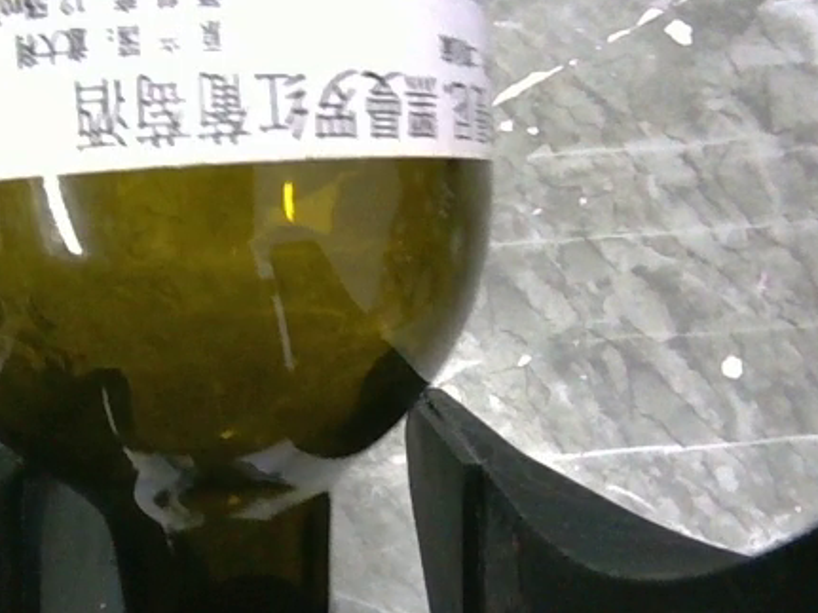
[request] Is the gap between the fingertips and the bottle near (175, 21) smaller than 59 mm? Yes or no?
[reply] no
